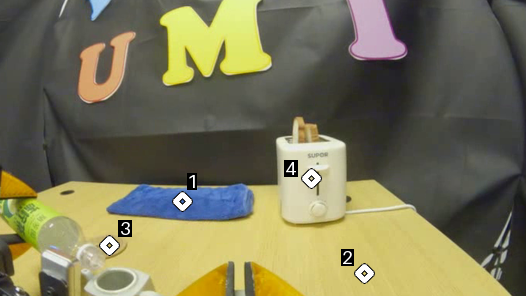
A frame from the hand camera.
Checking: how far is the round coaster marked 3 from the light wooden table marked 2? 40.4 centimeters.
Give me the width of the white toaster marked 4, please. 12.3 centimeters.
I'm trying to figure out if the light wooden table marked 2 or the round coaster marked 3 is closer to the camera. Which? The light wooden table.
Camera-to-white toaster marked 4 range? 41.2 centimeters.
